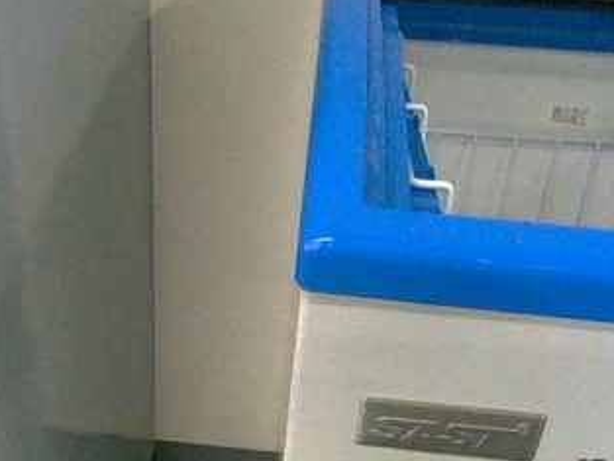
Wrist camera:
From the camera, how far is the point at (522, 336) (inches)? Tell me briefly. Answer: Along the camera's viewing axis, the point at (522, 336) is 11.2 inches out.
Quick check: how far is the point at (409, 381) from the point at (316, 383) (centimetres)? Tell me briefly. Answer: Taking depth into account, the point at (409, 381) and the point at (316, 383) are 3.4 centimetres apart.
